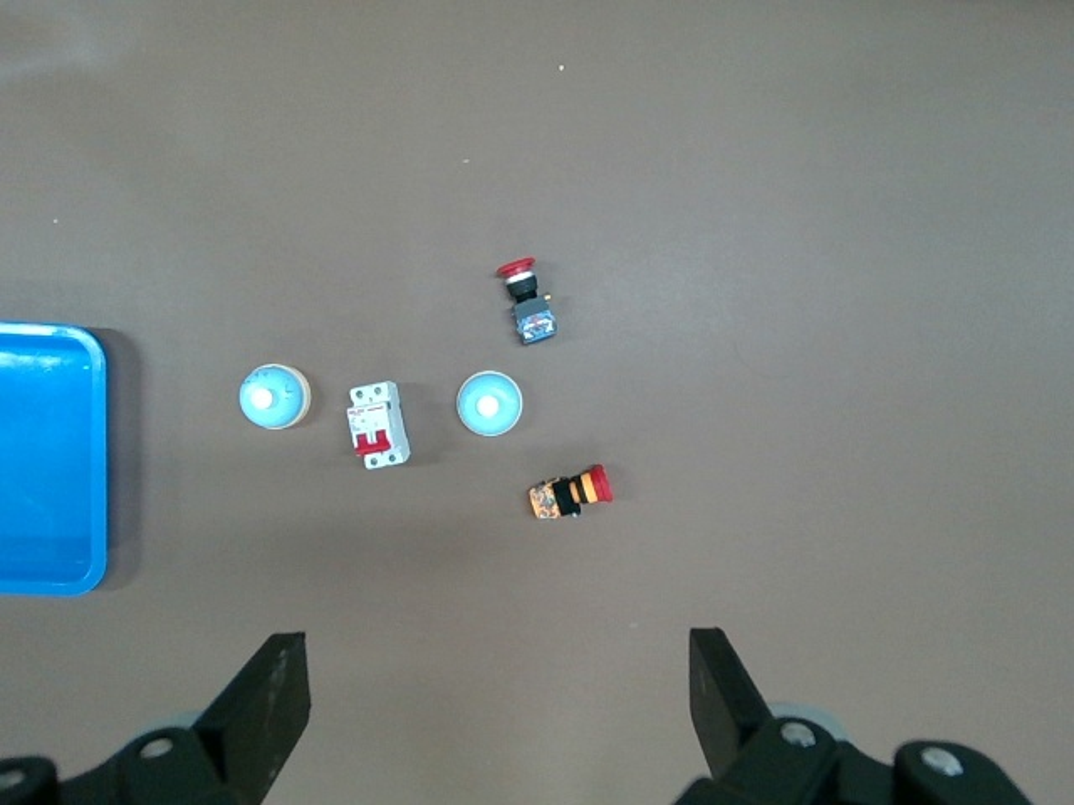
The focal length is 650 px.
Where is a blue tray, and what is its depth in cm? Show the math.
Pixel: (54, 386)
Endpoints: (53, 326), (53, 594)
Size in the image = 594 - 326 = 268 px
Actual size ≈ 26.0 cm
Distance from the camera = focal length · actual size / size in the image = 650 · 26.0 / 268 = 63.1 cm
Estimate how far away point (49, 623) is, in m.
0.661
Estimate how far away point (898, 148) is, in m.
0.632
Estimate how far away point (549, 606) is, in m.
0.665
